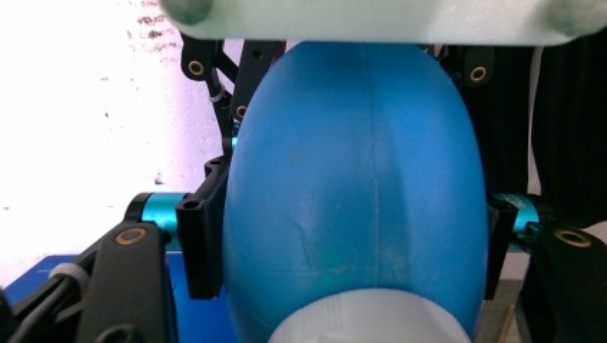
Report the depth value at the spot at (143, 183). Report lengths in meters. Around 0.307 m.
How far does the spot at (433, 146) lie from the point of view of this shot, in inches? The camera is 2.5 in from the spot at (433, 146).
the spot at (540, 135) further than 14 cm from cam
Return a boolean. True
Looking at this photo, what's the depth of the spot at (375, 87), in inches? Around 2.6 in.
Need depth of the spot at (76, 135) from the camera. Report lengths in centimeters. Estimated at 28.7 cm.
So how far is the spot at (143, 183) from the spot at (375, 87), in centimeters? ~29.9 cm
